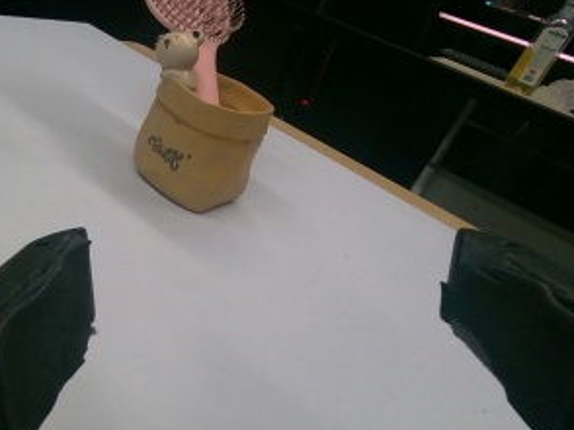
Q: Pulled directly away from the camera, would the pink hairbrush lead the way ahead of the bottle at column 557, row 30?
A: No.
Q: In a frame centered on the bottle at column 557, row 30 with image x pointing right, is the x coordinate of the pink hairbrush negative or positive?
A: Negative.
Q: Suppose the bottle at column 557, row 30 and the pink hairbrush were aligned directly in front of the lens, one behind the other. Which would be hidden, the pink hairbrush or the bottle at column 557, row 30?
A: The bottle.
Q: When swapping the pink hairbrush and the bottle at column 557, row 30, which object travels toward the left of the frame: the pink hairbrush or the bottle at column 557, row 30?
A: The bottle.
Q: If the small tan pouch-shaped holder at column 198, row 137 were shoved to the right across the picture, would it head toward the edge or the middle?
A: The middle.
